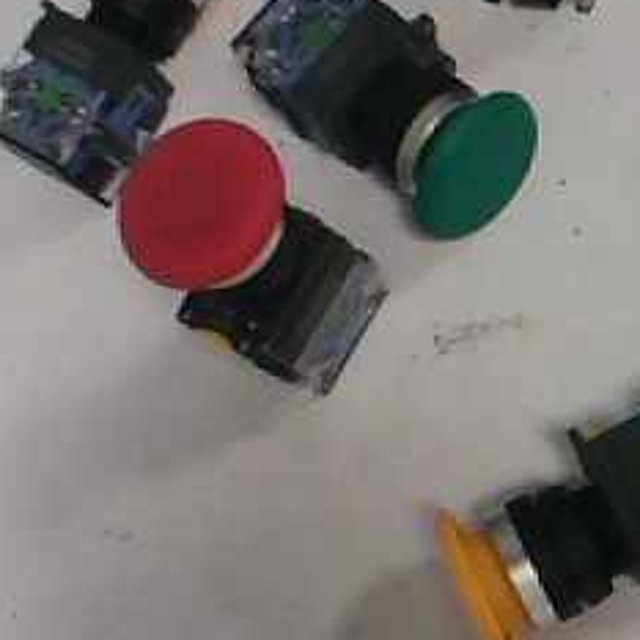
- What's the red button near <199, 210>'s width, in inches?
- Looks like 1.4in.
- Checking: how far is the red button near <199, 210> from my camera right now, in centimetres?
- 28.1cm from the camera.
